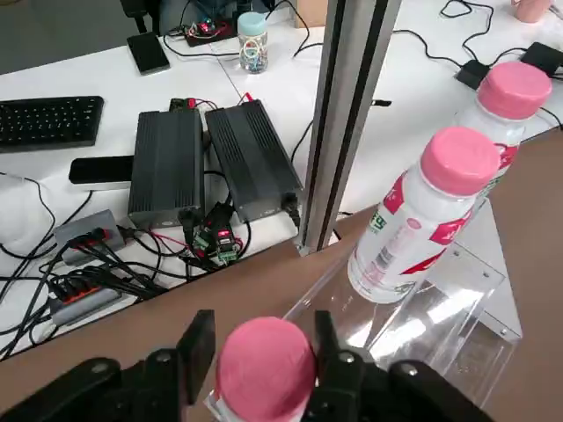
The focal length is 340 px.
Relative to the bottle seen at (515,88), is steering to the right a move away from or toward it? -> toward
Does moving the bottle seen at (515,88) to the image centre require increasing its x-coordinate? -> no
